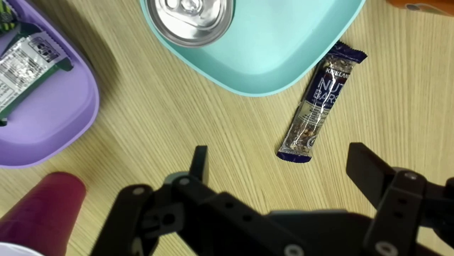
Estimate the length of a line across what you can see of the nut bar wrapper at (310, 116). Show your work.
True size ≈ 15.8 cm
Edges: (287, 160), (349, 47)
Size in the image = √((349 − 287)² + (160 − 47)²) = 129 px
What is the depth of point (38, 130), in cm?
30.7
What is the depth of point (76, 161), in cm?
33.6
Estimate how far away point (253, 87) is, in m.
0.28
